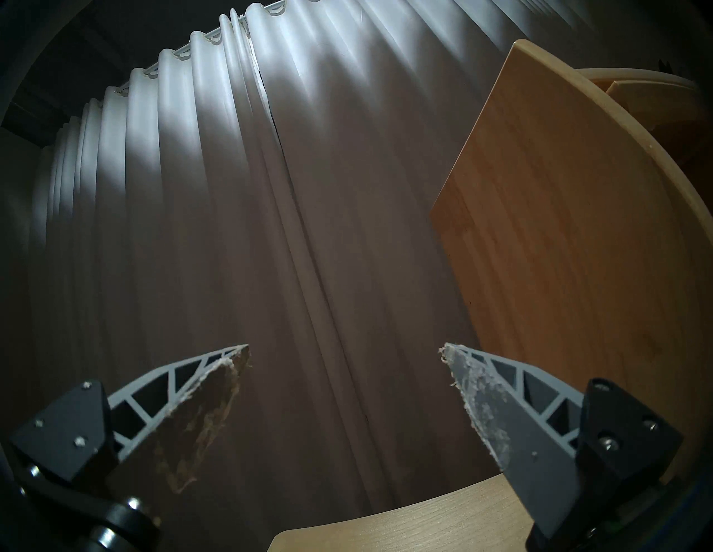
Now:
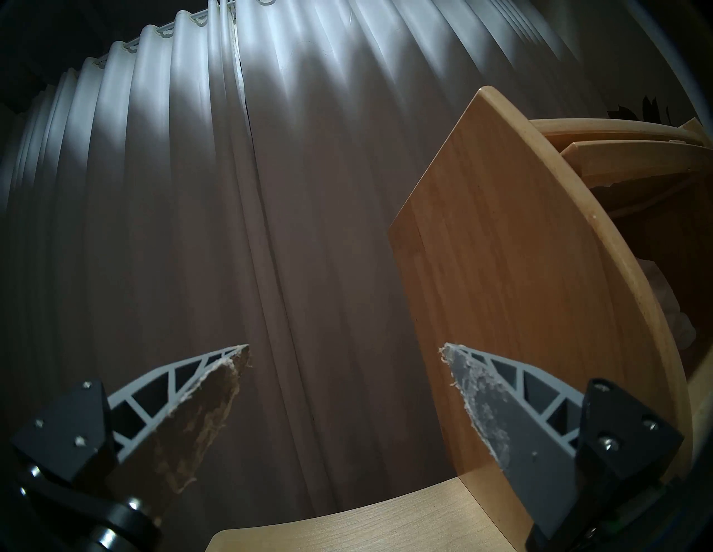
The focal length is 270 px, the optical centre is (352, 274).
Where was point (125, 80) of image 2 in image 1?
[150, 105]
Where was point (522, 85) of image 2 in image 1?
hidden
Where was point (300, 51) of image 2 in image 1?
[317, 54]
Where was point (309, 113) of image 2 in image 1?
[333, 114]
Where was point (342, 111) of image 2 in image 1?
[365, 108]
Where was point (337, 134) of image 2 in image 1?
[363, 130]
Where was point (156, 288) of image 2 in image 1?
[205, 299]
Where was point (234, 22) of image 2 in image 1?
[248, 36]
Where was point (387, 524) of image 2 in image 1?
[453, 515]
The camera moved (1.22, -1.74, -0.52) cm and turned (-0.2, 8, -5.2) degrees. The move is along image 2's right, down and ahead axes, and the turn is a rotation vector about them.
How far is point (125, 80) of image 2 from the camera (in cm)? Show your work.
In image 1: (150, 105)
Lens distortion: too large to triangulate
Depth ≈ 107.5 cm
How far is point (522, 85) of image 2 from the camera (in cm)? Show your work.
In image 1: hidden, so can't triangulate
Depth ≈ 112.3 cm
